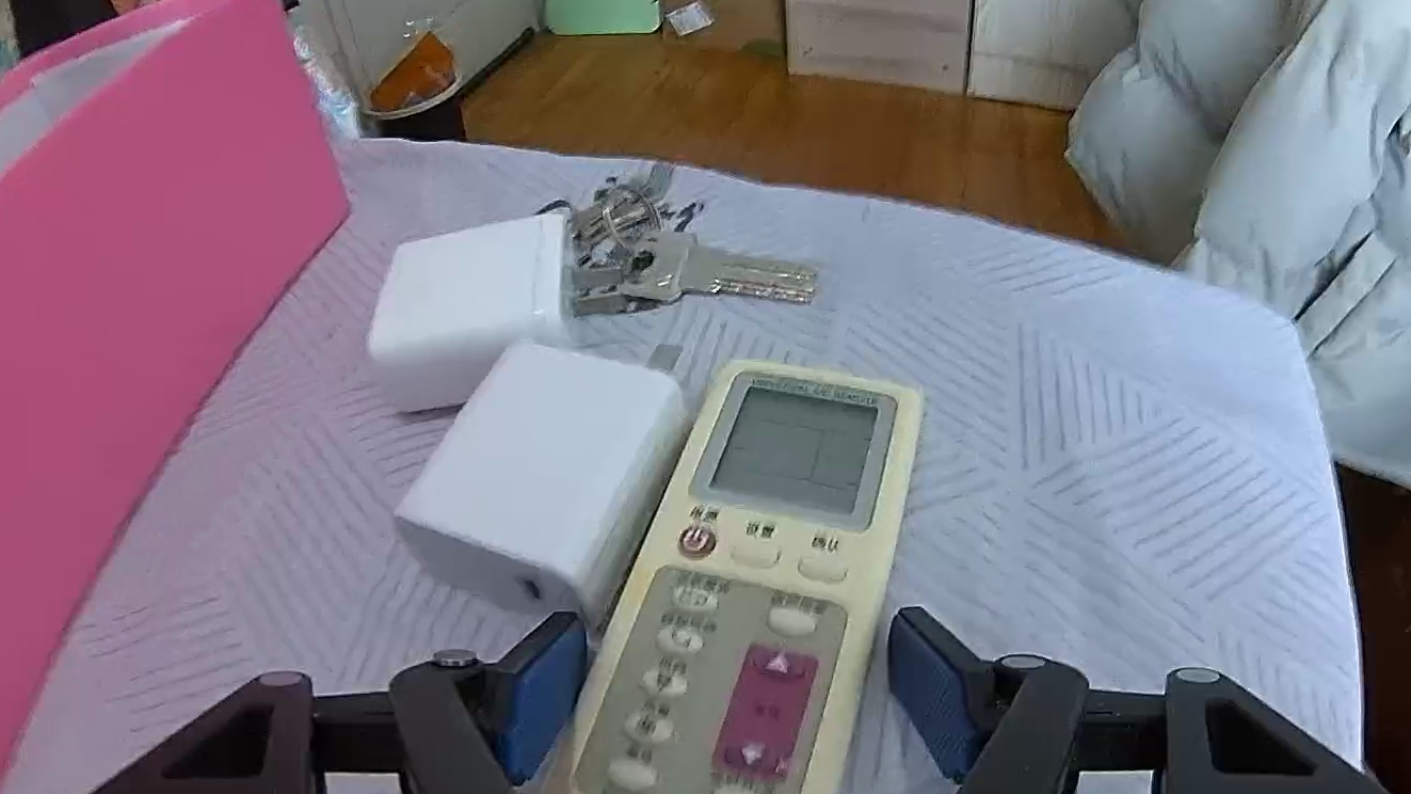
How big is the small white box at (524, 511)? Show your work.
Actual size ≈ 6.1 cm
Endpoints: (486, 598), (594, 356)
Apparent size = √((594 - 486)² + (598 - 356)²) = 265 px
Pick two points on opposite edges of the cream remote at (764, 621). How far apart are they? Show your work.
Actual size ≈ 5.1 cm
Endpoints: (623, 588), (871, 647)
Apparent size = √((871 - 623)² + (647 - 588)²) = 255 px
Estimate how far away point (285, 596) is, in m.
0.173
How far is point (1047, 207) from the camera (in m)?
1.448
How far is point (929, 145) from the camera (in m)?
1.610
